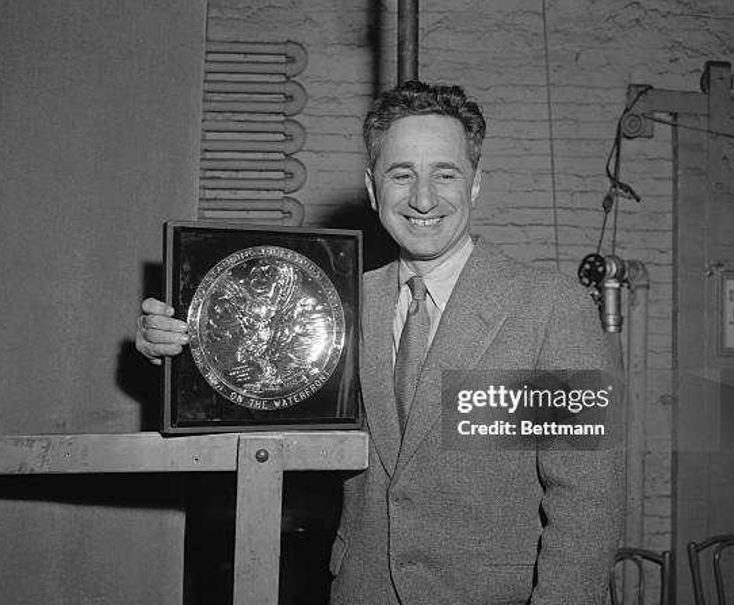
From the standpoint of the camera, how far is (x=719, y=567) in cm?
300

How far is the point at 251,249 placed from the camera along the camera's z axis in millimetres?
1294

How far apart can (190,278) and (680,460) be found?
269 centimetres

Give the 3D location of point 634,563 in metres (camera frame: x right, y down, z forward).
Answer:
(1.15, 1.12, 3.26)

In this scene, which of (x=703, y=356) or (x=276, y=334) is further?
(x=703, y=356)

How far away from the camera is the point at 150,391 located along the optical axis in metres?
1.75

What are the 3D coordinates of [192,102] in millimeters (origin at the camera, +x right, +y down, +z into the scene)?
(-412, -474, 1785)

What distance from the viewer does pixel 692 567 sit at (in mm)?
2858

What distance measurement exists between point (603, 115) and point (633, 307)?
85cm

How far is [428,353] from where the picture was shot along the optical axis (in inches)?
57.8

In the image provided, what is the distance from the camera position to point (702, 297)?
3293 millimetres

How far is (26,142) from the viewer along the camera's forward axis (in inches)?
67.3

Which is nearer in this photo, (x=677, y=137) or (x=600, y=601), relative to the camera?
(x=600, y=601)

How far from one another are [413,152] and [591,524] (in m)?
0.77

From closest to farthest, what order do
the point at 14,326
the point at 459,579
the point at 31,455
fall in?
1. the point at 31,455
2. the point at 459,579
3. the point at 14,326

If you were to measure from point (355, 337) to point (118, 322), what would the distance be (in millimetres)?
685

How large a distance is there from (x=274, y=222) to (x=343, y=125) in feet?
1.72

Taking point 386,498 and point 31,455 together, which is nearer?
point 31,455

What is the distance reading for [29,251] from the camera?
5.58 ft

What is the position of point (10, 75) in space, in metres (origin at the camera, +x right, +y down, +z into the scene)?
(-0.81, -0.52, 1.71)

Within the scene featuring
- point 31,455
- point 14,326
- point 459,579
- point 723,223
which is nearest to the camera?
point 31,455

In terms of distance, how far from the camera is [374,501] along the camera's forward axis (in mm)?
1501

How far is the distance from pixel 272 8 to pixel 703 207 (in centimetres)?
207
